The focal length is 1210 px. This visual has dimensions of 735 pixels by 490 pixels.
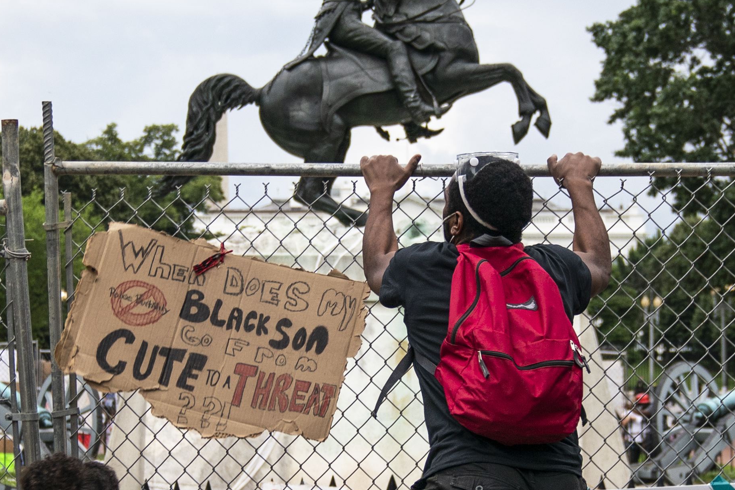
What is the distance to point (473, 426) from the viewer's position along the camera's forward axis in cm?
282

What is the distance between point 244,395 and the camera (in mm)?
3446

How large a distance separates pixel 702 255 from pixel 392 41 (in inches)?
264

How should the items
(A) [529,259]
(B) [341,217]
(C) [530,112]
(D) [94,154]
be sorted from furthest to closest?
(D) [94,154], (C) [530,112], (B) [341,217], (A) [529,259]

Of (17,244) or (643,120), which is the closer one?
(17,244)

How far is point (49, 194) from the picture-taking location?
131 inches

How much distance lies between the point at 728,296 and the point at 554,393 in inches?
87.1

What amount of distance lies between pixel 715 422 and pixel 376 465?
11.3ft

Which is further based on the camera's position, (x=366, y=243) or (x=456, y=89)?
(x=456, y=89)

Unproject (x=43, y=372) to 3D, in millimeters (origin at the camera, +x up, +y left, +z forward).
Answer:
(-2056, 5204, 19515)

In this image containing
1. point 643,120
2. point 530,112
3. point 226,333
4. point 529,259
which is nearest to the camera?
point 529,259

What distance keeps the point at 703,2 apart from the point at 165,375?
91.1ft

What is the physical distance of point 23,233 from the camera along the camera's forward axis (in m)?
3.29

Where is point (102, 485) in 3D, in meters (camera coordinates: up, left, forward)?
(-0.55, 0.61, 2.77)

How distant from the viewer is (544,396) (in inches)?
109

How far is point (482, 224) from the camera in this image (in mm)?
2975

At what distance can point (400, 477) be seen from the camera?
10.8m

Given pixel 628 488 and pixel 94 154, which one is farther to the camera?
pixel 94 154

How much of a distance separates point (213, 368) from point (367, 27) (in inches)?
326

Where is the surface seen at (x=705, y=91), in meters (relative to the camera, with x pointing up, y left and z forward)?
(3.71, -8.16, 29.33)

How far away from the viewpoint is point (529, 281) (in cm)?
290

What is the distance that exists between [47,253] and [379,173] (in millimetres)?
911

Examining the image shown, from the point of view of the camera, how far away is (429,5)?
1140 centimetres
